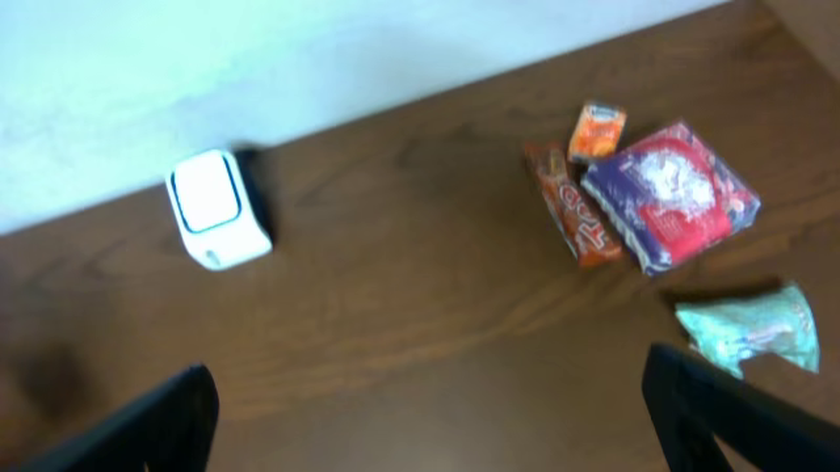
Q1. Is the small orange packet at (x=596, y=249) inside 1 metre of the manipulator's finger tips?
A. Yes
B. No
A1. A

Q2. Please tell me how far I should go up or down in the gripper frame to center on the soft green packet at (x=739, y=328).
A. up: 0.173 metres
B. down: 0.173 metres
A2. B

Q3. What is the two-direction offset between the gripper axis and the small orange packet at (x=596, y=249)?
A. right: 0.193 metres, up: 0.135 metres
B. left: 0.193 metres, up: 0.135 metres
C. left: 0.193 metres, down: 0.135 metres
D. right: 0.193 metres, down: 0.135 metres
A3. D

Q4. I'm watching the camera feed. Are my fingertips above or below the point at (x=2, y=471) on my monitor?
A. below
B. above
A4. B

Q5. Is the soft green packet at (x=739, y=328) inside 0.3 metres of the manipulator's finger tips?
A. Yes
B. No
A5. B

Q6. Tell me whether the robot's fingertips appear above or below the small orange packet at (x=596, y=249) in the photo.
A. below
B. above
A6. A

